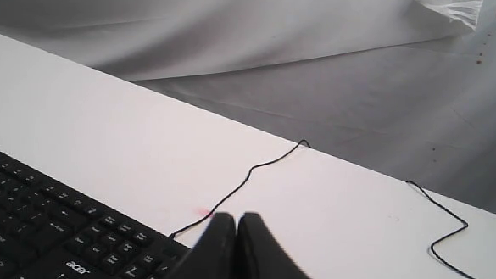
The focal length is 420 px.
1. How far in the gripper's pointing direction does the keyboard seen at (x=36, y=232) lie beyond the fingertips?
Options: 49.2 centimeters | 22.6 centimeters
22.6 centimeters
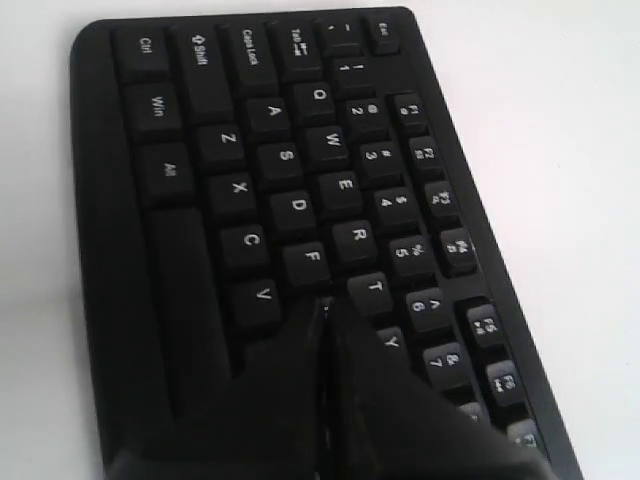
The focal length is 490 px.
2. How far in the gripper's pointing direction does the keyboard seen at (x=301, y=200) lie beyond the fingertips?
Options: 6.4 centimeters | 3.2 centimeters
6.4 centimeters
